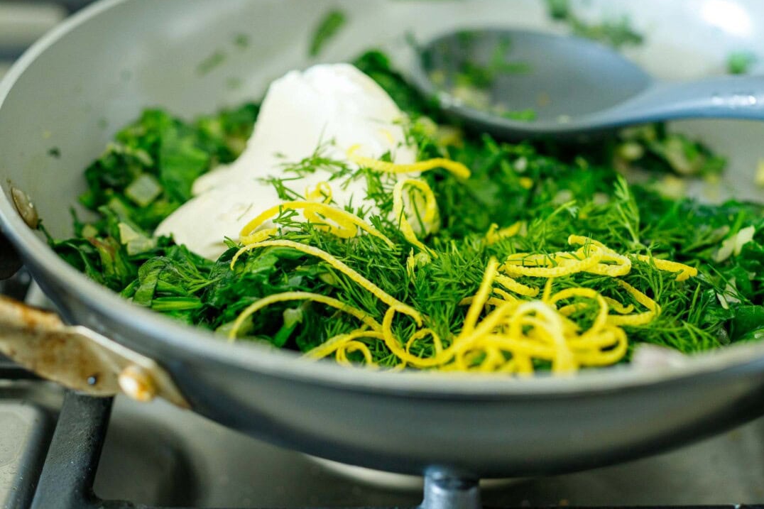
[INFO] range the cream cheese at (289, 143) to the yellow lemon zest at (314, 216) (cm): 4.9
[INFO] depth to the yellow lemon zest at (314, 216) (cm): 32.0
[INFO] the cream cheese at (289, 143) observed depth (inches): 14.2
